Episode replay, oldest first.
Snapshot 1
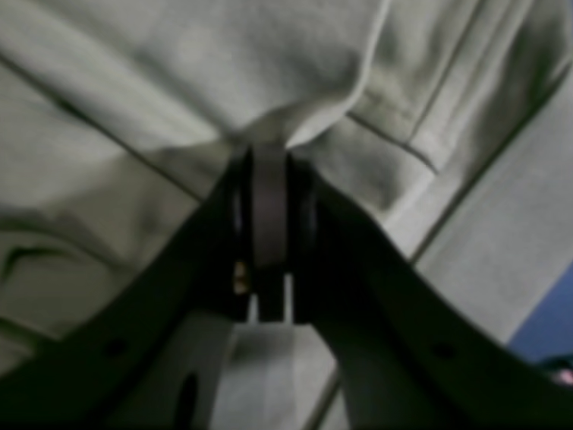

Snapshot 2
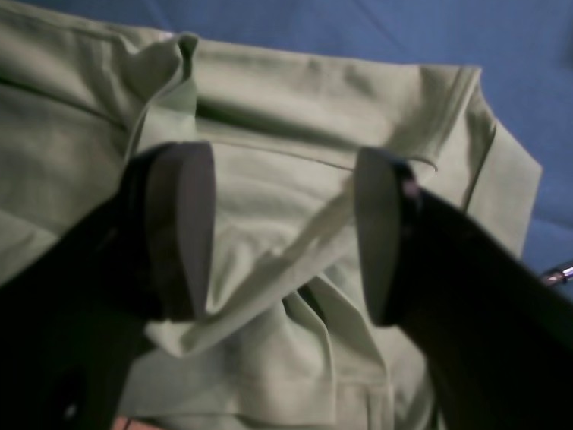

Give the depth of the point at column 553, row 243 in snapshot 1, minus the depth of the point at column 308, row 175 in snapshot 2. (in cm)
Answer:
-12.1 cm
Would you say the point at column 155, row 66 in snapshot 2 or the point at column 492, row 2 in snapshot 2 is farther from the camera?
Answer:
The point at column 492, row 2 in snapshot 2
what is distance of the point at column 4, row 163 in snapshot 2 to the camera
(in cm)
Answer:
Around 22.8 cm
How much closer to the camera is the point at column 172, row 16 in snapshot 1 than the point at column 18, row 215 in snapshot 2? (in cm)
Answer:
11.6 cm
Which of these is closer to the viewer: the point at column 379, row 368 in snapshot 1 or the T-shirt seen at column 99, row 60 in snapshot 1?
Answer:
The point at column 379, row 368 in snapshot 1
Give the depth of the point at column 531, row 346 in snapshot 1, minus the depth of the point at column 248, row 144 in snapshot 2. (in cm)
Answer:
-11.1 cm
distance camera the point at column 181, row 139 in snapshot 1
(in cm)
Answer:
Around 11.4 cm
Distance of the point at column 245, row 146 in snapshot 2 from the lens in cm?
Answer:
Around 24.0 cm
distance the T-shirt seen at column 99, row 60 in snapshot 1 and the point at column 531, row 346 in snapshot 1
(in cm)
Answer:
Around 15.2 cm
